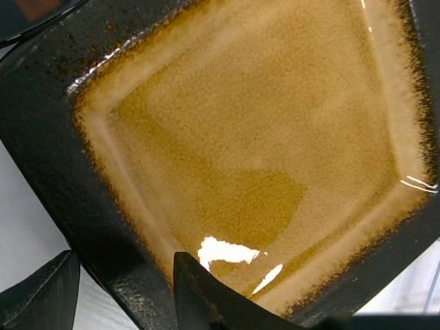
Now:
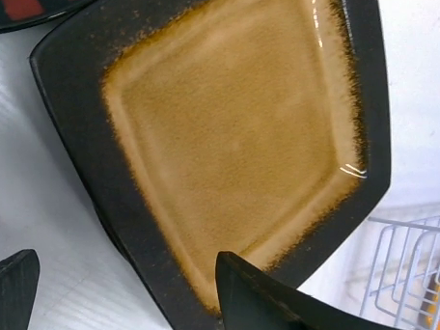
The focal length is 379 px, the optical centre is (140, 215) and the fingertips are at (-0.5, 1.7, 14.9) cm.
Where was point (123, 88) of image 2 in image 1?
[107, 109]
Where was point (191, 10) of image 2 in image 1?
[183, 11]
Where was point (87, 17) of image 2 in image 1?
[44, 39]
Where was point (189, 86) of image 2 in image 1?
[193, 98]
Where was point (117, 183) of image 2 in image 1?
[99, 219]
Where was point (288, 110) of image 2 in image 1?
[329, 115]
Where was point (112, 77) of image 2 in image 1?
[89, 100]
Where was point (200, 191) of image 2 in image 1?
[213, 217]
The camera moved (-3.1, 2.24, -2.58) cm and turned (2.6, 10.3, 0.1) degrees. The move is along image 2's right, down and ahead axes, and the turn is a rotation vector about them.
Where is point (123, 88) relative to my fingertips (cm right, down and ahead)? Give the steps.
In image 1: (107, 109)
Lens distortion: small
Without the rotation = (107, 109) rotated by (-2.6, -10.3, -0.1) degrees = (37, 124)
Parallax in x = 37 - 123 = -86 px
Pixels from centre = 37 - 140 = -103 px
Depth = (focal length × move right - pixels from centre × move ahead) / parallax = (379 × (-3.1) - (-103) × (-2.58)) / (-86) = (-1174.9 - 265.74) / (-86) = -1440.64 / (-86) = 16.8 cm
Right of the camera = (x - centre x) × depth / focal length = (123 - 140) × 16.8 / 379 = -0.8 cm
Down from the camera = (y - centre y) × depth / focal length = (88 - 215) × 16.8 / 379 = -5.6 cm
From the fingertips = (right, down, depth) - fingertips = (-0.8, -5.6, 16.8) - (-0.5, 1.7, 14.9) = (-0.3, -7.3, 1.9) cm
If I closed now, would that point be between the fingertips? no
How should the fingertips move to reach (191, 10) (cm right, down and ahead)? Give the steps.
In image 1: (183, 11)
Lens distortion: small
Without the rotation = (183, 11) rotated by (-2.6, -10.3, -0.1) degrees = (114, 33)
Parallax in x = 114 - 191 = -77 px
Pixels from centre = 114 - 140 = -26 px
Depth = (focal length × move right - pixels from centre × move ahead) / parallax = (379 × (-3.1) - (-26) × (-2.58)) / (-77) = (-1174.9 - 67.08) / (-77) = -1241.98 / (-77) = 16.1 cm
Right of the camera = (x - centre x) × depth / focal length = (191 - 140) × 16.1 / 379 = 2.2 cm
Down from the camera = (y - centre y) × depth / focal length = (10 - 215) × 16.1 / 379 = -8.7 cm
From the fingertips = (right, down, depth) - fingertips = (2.2, -8.7, 16.1) - (-0.5, 1.7, 14.9) = (2.7, -10.4, 1.2) cm
If I closed now, would that point be between the fingertips? no
